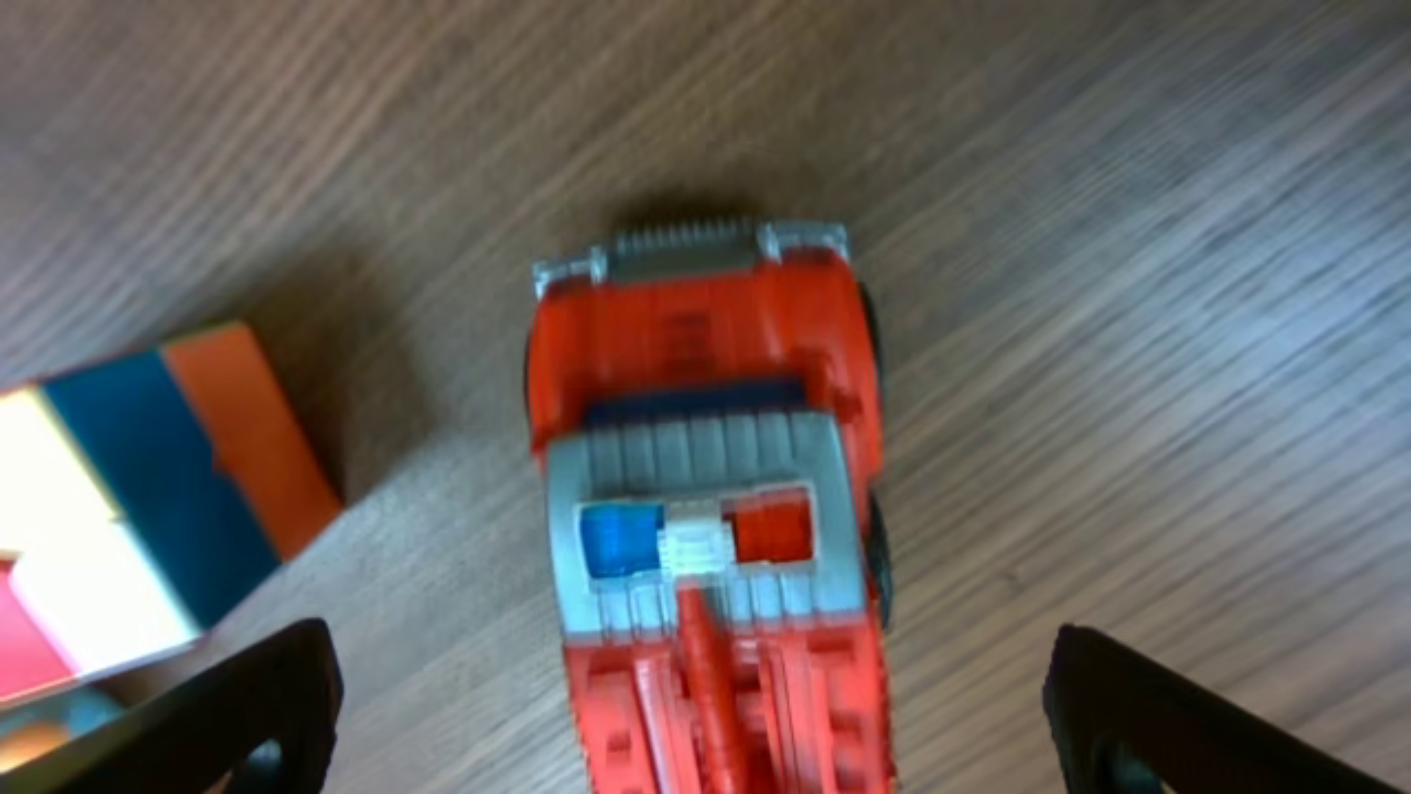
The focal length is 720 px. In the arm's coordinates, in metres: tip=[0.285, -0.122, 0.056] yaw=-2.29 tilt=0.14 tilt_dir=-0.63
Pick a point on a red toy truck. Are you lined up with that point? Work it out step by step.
Red toy truck: pixel (702, 373)
Where the gripper would land: (697, 656)
Offset right in the picture ≈ 0.000 m
Offset up in the picture ≈ 0.033 m
Picture right, in the arm's axes = (cos(yaw), sin(yaw)) = (cos(-2.29), sin(-2.29)) = (-0.659, -0.752)
Picture up, in the arm's axes = (-sin(yaw), cos(yaw)) = (0.752, -0.659)
Move = offset right × picture right + offset up × picture up = 0.000 × (-0.659, -0.752) + 0.033 × (0.752, -0.659) = (0.025, -0.022) m
New position = tip + move = (0.285, -0.122) + (0.025, -0.022) = (0.310, -0.144) m
Length of the move = √(0.025² + (-0.022)²) = 0.033 m
Lined up (within 0.02 m)? 0.033 ≥ 0.02, so no
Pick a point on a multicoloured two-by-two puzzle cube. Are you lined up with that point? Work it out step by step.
Multicoloured two-by-two puzzle cube: pixel (168, 495)
Where the gripper would land: (697, 656)
Offset right in the picture ≈ -0.093 m
Offset up in the picture ≈ 0.008 m
Picture right, in the arm's axes = (cos(yaw), sin(yaw)) = (cos(-2.29), sin(-2.29)) = (-0.659, -0.752)
Picture up, in the arm's axes = (-sin(yaw), cos(yaw)) = (0.752, -0.659)
Move = offset right × picture right + offset up × picture up = -0.093 × (-0.659, -0.752) + 0.008 × (0.752, -0.659) = (0.067, 0.065) m
New position = tip + move = (0.285, -0.122) + (0.067, 0.065) = (0.352, -0.057) m
Length of the move = √(0.067² + 0.065²) = 0.093 m
Lined up (within 0.02 m)? 0.093 ≥ 0.02, so no
